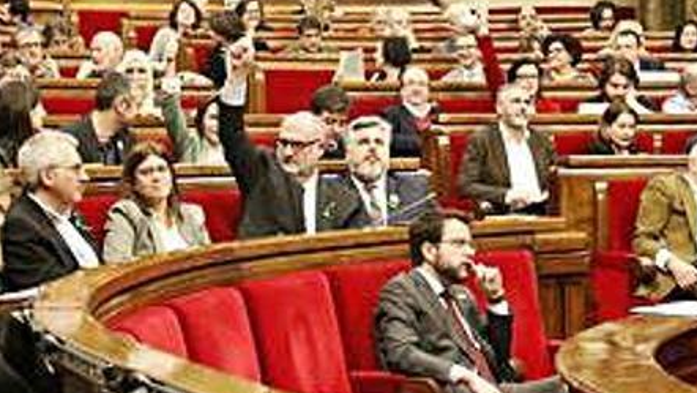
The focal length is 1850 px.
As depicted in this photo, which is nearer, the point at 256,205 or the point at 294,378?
the point at 294,378

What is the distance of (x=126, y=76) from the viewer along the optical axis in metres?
6.89

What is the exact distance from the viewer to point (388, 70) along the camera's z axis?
31.2ft

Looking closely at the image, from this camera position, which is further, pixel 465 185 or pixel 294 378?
pixel 465 185

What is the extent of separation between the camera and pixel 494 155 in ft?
23.3

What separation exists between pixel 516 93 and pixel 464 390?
9.38 ft

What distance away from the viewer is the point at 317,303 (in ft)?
15.2

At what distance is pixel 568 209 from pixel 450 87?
104 inches

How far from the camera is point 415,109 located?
796 centimetres

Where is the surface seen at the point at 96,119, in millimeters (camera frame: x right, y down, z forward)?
(-876, -269, 6421)

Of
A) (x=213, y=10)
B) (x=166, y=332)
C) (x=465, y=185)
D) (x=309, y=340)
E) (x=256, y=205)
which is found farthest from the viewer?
(x=213, y=10)

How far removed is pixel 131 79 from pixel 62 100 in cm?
124

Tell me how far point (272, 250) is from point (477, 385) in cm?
61

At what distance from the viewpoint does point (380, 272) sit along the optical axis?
4.92 meters

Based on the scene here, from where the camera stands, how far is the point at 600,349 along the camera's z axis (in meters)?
3.33

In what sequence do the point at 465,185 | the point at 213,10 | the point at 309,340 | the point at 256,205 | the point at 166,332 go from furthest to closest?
the point at 213,10 > the point at 465,185 > the point at 256,205 > the point at 309,340 > the point at 166,332

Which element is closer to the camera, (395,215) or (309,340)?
(309,340)

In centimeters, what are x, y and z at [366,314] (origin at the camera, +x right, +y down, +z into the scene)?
(5, 31, 483)

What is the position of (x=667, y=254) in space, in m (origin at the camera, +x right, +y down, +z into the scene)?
(1.05, 0.19, 6.11)

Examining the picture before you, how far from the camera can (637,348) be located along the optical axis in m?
3.35

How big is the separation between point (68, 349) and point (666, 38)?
10.6 meters

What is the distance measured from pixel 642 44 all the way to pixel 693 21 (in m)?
2.05

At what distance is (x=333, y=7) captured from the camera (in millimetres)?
14364
